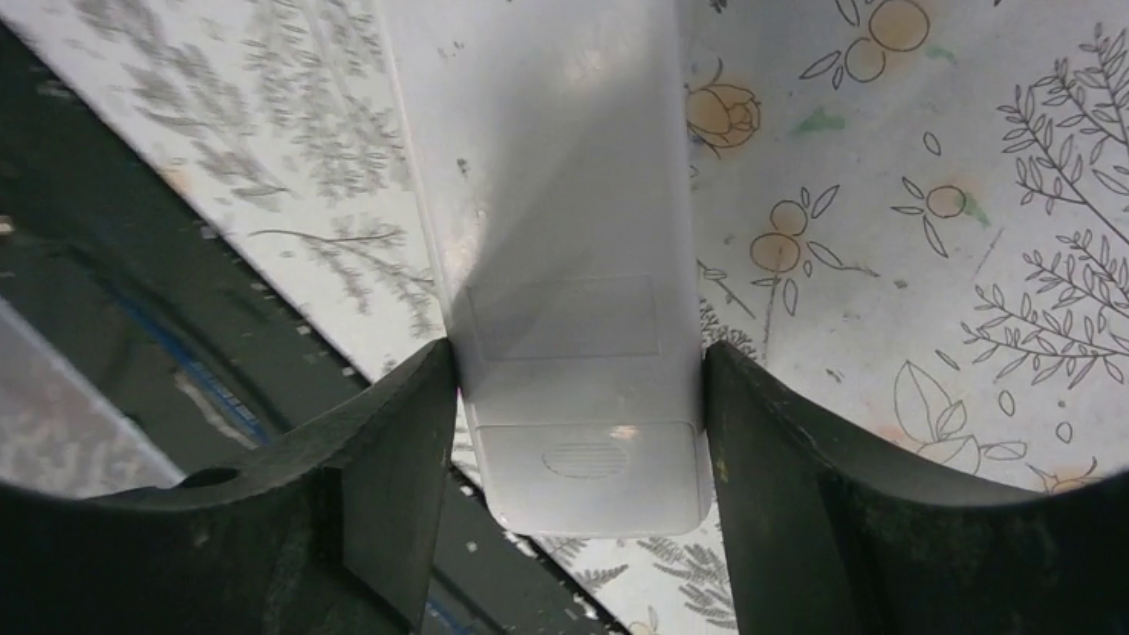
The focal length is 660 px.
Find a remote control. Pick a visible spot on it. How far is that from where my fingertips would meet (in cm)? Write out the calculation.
Where the fingertips would meet: at (580, 356), depth ≈ 14.9 cm
Remote control: at (557, 190), depth ≈ 12.4 cm
Forward = object depth - fingertip depth = 12.4 - 14.9 = -2.5 cm
Right of the fingertips ≈ -0.4 cm
Down from the fingertips ≈ -3.4 cm
Straight-line distance = sqrt(forward^2 + right^2 + down^2) = sqrt((-2.5)^2 + (-0.4)^2 + (-3.4)^2) = 4.2 cm
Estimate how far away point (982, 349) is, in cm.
16.7
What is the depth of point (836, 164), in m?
0.163
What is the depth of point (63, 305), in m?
0.280
